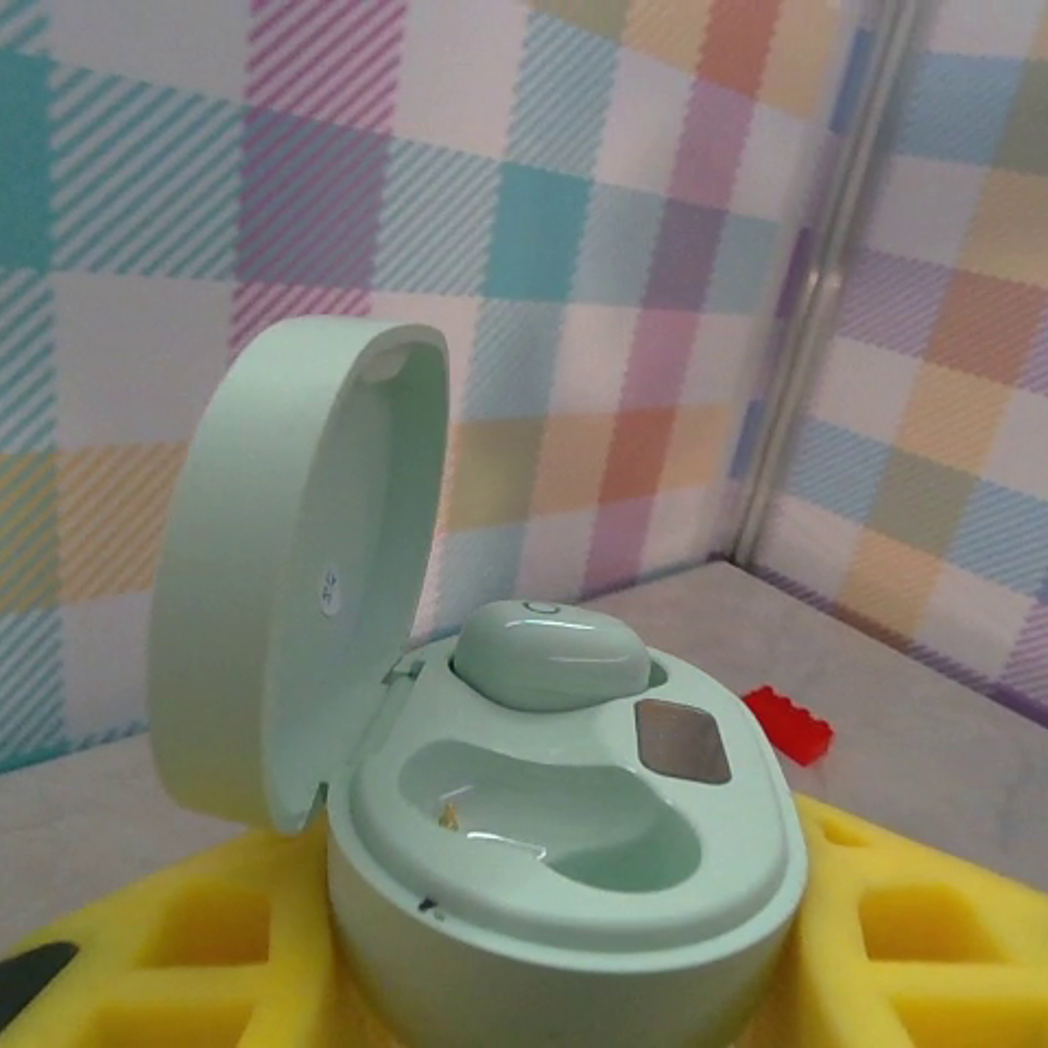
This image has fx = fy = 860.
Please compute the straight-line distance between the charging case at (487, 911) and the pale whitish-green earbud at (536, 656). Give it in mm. approx. 31 mm
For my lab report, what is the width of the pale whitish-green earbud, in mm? approx. 11 mm
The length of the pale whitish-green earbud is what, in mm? approx. 20 mm
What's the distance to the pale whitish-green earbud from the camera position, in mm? approx. 85 mm
